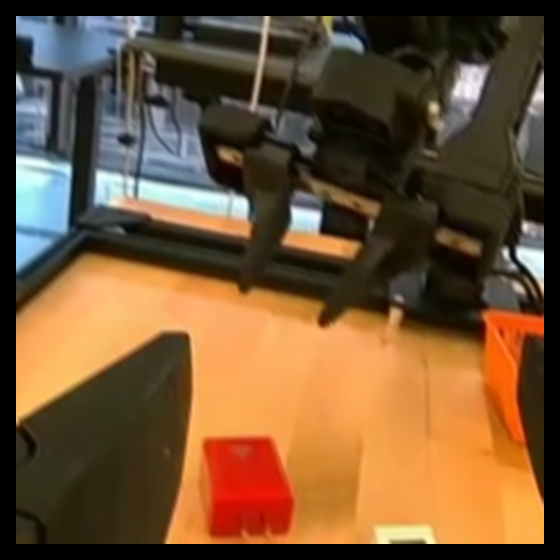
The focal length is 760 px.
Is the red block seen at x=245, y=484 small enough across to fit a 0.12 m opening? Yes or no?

Yes.

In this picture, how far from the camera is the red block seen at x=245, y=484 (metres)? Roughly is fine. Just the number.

0.43

